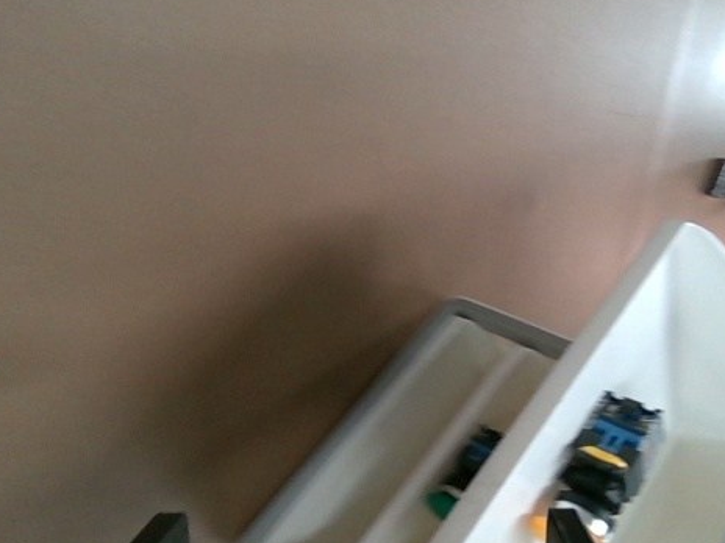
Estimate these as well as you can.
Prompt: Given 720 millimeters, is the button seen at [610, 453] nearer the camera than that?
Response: Yes

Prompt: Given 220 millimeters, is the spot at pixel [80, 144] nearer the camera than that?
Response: No

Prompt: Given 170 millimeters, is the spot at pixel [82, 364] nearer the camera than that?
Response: No

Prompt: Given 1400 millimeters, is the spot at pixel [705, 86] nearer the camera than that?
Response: Yes

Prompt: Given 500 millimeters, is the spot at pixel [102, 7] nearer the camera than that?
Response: Yes

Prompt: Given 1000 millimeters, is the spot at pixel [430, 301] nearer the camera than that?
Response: Yes

